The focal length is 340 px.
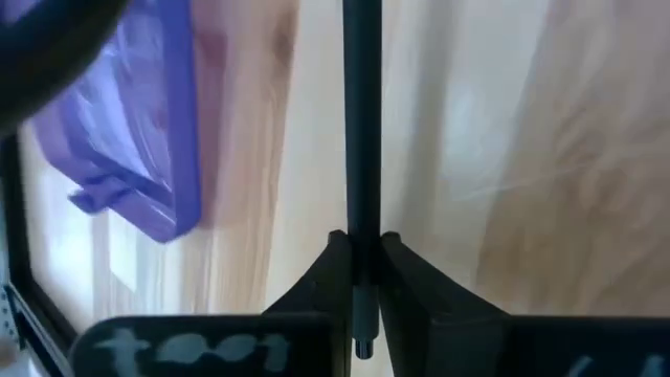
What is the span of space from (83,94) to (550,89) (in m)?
0.301

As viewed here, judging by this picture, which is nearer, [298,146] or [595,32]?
[595,32]

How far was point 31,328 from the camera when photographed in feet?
1.253

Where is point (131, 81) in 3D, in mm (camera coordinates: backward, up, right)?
(-209, 69, -128)

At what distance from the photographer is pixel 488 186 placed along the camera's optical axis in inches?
3.97

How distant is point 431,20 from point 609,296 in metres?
0.092

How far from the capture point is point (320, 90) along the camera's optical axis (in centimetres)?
13.2

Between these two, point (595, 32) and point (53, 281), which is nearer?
point (595, 32)

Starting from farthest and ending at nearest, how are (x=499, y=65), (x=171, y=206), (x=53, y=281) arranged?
1. (x=53, y=281)
2. (x=171, y=206)
3. (x=499, y=65)

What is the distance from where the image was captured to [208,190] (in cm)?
18.2

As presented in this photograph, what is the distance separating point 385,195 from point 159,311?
0.652 ft

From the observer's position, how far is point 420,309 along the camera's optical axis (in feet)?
0.205

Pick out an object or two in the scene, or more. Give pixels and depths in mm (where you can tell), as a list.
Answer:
- thin black pen [360, 125]: 91 mm
- short stub [360, 340]

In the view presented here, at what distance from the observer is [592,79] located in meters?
0.084

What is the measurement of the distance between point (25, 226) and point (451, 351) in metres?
0.531

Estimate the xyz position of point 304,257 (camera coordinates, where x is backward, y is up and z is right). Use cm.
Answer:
(-14.8, -2.8, -1.4)

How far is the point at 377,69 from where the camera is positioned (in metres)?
0.087

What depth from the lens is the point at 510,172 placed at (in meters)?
0.097
